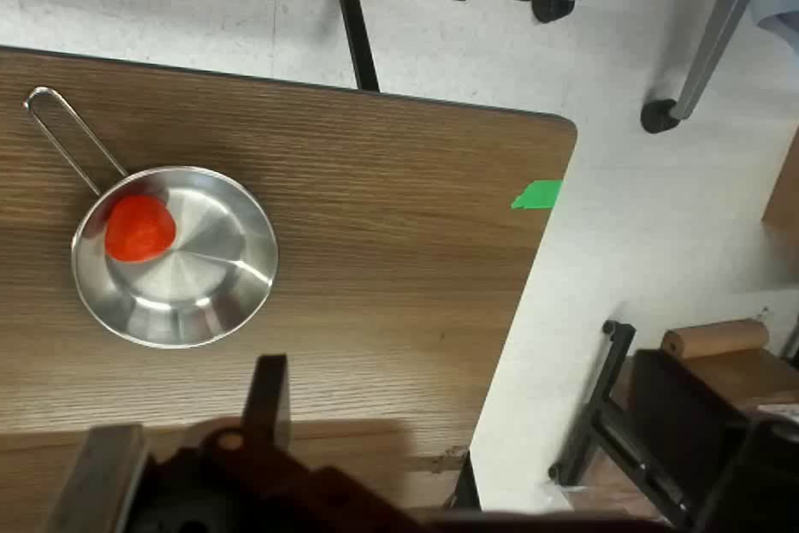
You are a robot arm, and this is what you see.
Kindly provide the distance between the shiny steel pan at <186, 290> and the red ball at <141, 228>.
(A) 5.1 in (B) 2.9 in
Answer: B
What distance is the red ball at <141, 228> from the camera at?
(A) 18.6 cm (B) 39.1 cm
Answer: B
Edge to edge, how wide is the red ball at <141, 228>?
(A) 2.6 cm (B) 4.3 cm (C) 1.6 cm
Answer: B
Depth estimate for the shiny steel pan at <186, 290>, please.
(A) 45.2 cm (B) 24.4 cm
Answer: A
